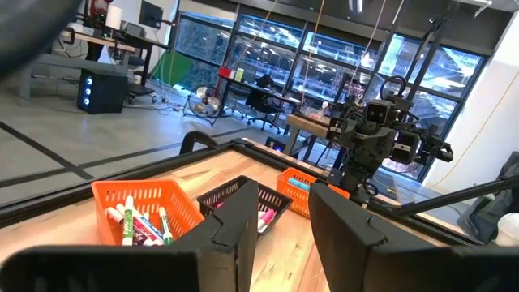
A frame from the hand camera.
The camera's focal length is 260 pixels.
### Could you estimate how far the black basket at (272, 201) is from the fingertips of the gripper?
Close to 0.392 metres.

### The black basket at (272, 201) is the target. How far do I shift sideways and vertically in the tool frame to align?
Shift 0.010 metres right and 0.206 metres down.

